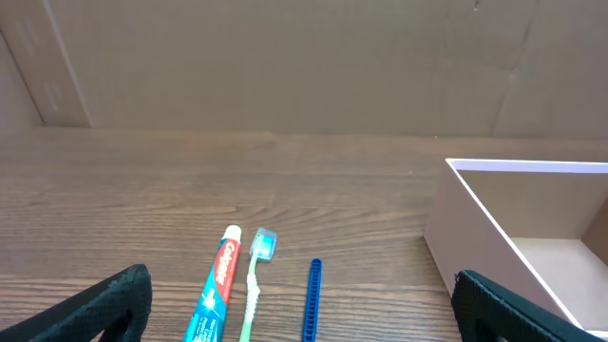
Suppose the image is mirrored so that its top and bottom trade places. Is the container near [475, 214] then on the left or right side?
right
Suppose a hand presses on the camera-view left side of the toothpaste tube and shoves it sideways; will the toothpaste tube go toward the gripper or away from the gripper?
toward the gripper
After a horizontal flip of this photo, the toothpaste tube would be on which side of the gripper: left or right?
right
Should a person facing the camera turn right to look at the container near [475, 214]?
no
